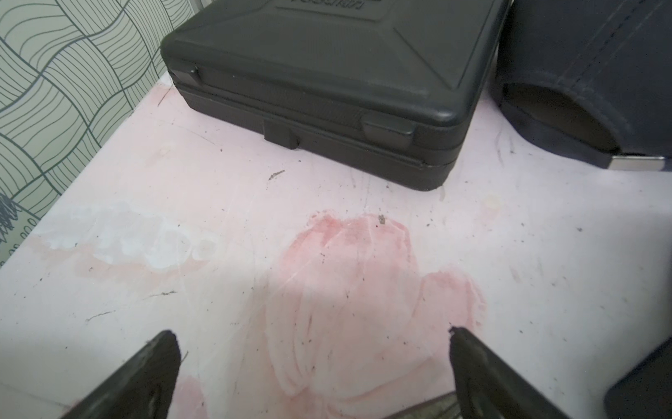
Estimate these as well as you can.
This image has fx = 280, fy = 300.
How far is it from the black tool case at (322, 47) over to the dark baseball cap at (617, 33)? About 5.9 in
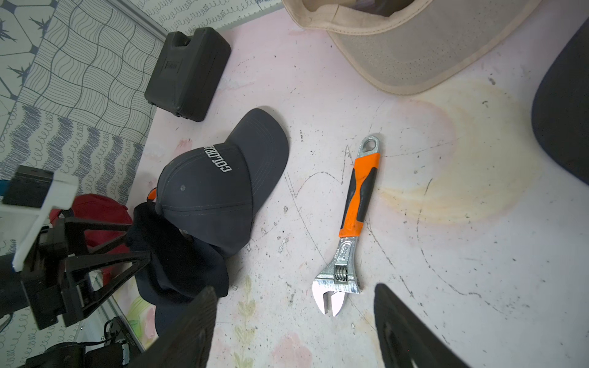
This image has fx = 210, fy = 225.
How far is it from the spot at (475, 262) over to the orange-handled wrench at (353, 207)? About 4.6 in
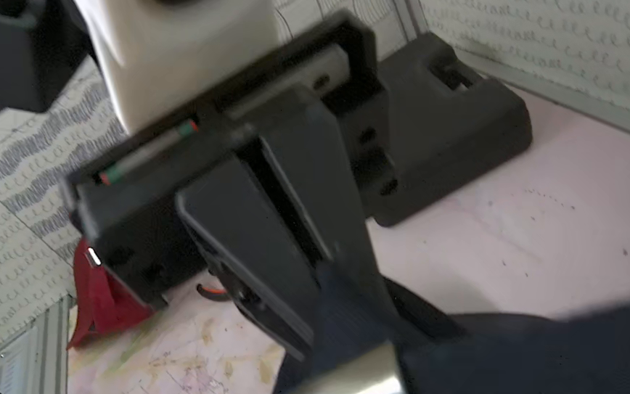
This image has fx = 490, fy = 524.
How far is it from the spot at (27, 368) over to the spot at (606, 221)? About 30.7 in
